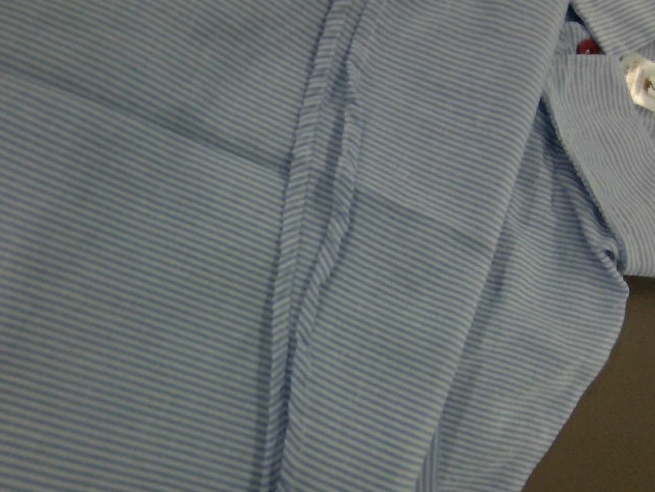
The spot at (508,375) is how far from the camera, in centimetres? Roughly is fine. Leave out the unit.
19
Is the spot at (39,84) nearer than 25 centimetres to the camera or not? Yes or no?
Yes
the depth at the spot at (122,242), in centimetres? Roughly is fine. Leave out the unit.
16
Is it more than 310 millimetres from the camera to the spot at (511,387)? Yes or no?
No
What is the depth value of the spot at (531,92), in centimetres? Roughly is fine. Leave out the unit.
19
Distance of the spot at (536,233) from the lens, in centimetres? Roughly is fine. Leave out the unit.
21
